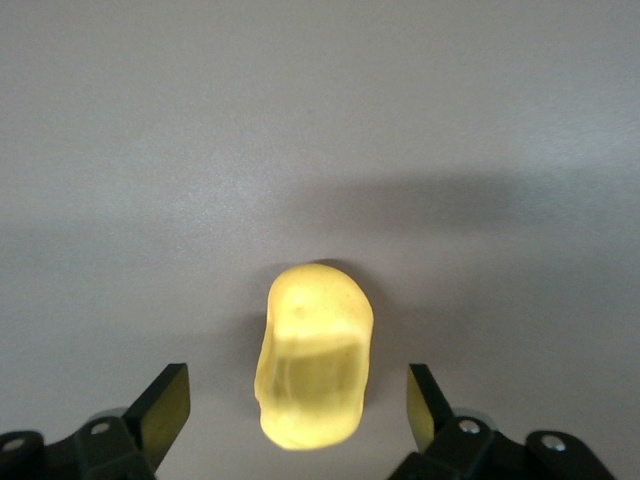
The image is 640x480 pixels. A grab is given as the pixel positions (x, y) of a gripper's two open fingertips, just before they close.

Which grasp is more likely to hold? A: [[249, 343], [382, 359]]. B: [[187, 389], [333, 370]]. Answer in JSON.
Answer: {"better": "A", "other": "finger_hits_object"}

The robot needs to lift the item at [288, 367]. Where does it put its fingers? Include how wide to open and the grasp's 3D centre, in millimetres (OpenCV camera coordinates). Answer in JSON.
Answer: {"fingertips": [[244, 334], [388, 356]], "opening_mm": 74, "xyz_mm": [-4, 52, 197]}

